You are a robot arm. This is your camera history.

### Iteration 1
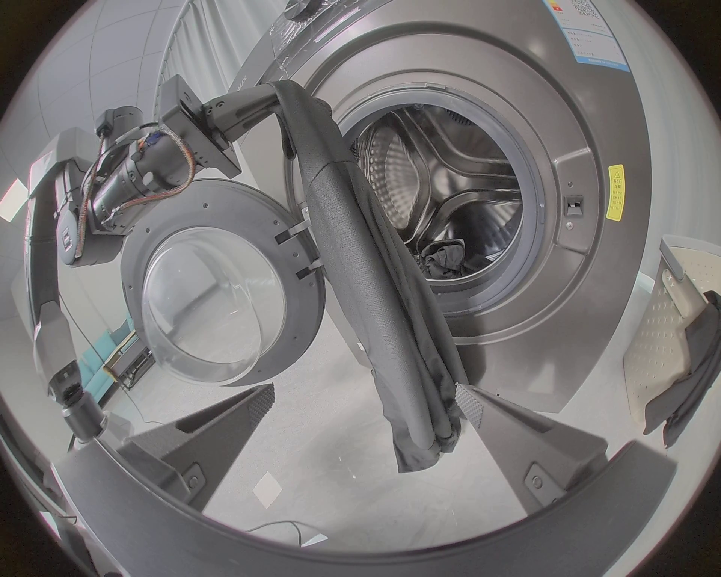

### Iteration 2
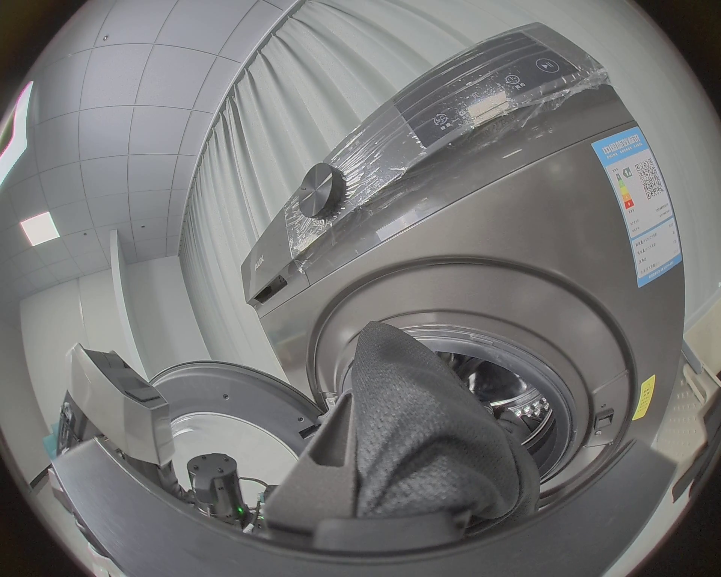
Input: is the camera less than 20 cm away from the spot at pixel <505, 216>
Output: Yep
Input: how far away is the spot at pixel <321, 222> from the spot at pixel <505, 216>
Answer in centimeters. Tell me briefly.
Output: My estimate is 16.9 cm.
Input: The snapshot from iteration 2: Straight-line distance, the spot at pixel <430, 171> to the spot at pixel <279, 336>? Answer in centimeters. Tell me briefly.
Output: 33.5 cm or so.
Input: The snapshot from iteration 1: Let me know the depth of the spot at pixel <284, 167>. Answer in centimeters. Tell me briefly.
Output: About 28.9 cm from the camera.
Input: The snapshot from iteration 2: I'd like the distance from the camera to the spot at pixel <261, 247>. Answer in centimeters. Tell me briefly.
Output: Somewhere near 30.2 cm.
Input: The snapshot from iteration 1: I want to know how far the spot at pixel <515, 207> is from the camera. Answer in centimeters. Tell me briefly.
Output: 37.4 cm or so.
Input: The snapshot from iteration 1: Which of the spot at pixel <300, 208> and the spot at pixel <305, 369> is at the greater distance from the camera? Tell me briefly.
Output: The spot at pixel <305, 369>, I'd say.
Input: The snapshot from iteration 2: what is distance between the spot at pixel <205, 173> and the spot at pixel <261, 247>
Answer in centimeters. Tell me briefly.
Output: Roughly 247.9 cm.
